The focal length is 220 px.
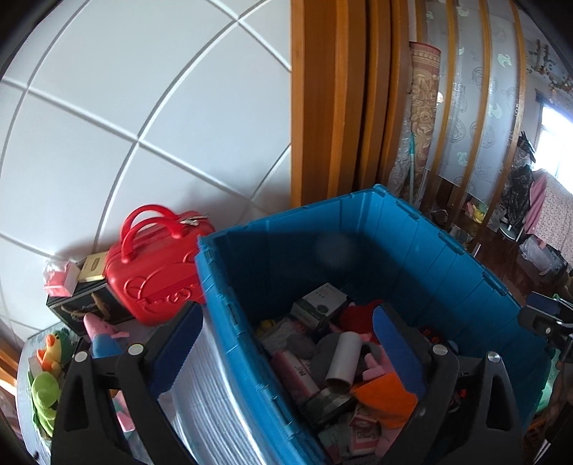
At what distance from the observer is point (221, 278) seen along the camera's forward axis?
0.274 m

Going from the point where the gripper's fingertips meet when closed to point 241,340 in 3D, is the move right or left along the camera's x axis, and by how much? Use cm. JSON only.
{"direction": "left", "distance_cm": 4.5}

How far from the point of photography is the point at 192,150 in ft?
1.726

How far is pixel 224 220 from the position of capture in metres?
0.720

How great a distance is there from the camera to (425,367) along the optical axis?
0.059 meters

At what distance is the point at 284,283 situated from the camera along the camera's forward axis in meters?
0.488

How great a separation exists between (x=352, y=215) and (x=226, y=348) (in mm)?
386

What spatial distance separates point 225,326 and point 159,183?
47.8cm

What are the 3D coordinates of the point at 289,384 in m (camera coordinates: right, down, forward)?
(0.006, 0.265, 0.348)

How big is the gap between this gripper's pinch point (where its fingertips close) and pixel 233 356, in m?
0.129

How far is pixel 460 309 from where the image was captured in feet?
1.037

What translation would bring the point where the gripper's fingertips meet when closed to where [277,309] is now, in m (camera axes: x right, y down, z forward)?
(-0.021, 0.130, 0.392)

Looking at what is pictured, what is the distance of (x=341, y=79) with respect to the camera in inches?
19.25

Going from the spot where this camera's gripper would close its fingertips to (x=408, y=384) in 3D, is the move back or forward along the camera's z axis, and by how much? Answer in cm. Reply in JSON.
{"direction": "back", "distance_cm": 6.5}

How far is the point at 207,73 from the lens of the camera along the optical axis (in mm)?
414

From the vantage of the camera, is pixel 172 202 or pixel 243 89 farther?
pixel 172 202

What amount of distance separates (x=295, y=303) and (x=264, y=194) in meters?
0.423

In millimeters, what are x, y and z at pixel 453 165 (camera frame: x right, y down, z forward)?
(988, -455, 958)

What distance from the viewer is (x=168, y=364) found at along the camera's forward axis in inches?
2.78

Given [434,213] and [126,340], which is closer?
[126,340]

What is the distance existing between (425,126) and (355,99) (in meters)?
0.538

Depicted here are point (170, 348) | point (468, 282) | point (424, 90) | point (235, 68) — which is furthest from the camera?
point (424, 90)

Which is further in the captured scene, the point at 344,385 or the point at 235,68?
the point at 235,68

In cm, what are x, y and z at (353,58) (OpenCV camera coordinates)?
(19.1, -52.0, 43.7)

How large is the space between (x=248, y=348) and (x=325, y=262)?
1.138 ft

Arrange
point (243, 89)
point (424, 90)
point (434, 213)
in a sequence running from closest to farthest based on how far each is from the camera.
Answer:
point (243, 89), point (424, 90), point (434, 213)

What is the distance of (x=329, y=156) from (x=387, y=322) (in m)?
0.666
